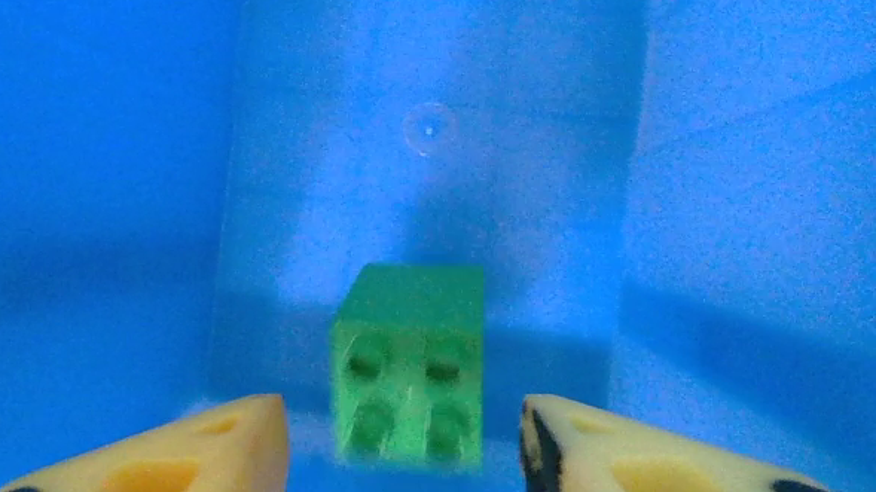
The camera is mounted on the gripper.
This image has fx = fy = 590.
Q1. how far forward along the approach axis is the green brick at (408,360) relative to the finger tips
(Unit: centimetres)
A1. Still 1.8 cm.

